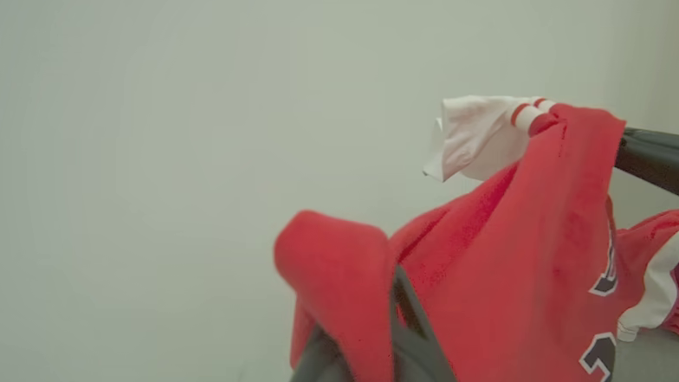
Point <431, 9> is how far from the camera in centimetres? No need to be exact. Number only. 64
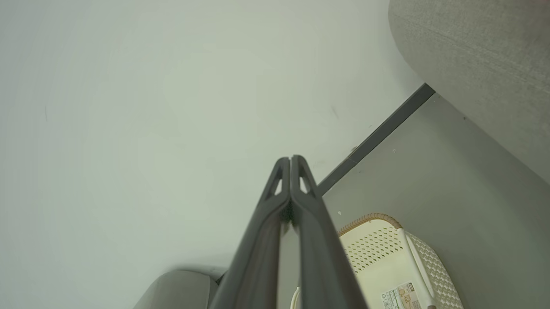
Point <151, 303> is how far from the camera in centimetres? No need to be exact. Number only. 95
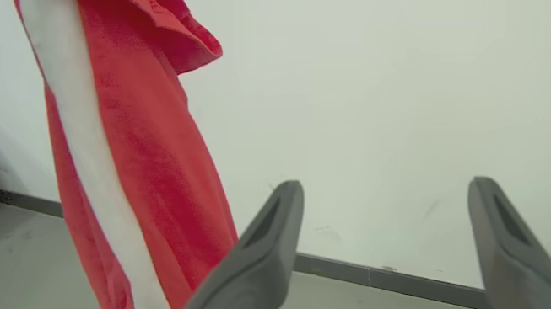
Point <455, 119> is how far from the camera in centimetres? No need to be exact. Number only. 49
